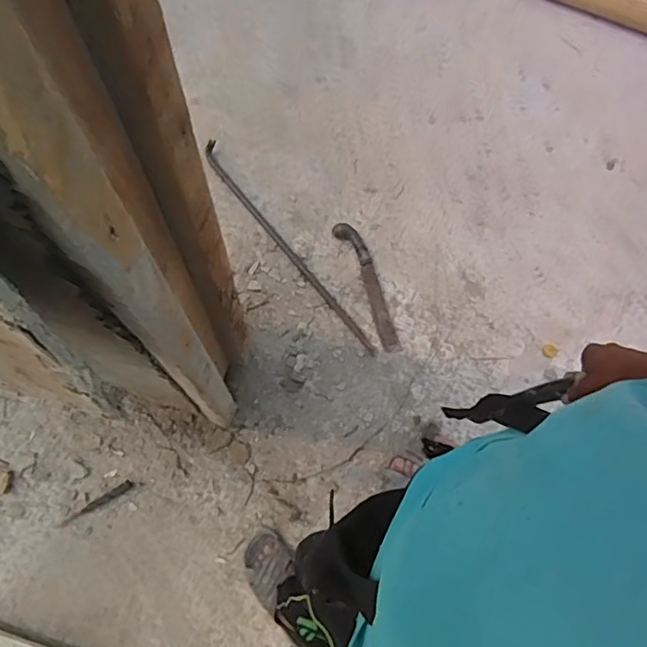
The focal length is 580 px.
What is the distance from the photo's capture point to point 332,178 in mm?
1678

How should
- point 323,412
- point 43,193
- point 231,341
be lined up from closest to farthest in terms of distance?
point 43,193 → point 231,341 → point 323,412

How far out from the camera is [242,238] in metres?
1.595

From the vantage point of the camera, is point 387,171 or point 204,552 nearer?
point 204,552

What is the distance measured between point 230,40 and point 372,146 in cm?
57.1

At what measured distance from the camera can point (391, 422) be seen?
4.783 ft

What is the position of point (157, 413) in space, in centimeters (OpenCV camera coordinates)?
(-40.7, 22.1, 142.9)

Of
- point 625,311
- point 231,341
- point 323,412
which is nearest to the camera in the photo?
point 231,341

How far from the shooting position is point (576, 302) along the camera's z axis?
1.606 m

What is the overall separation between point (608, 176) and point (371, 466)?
44.35 inches

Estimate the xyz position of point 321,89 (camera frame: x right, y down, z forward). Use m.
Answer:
(-0.007, -0.713, 1.768)

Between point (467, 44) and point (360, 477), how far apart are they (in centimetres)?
138.3

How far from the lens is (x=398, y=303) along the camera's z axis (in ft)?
5.124

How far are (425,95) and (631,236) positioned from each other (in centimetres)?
73.8

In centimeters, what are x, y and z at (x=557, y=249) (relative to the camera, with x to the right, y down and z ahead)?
(66.5, -21.1, 165.0)

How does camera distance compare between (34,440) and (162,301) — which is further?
(34,440)

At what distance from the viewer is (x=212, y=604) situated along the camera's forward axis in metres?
1.336

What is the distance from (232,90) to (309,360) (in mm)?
865

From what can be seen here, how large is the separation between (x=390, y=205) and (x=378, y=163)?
0.464 ft

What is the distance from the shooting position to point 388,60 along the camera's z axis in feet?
5.930

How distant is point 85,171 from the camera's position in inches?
16.34

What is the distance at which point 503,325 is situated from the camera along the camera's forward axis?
1565 mm

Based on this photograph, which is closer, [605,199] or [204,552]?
[204,552]
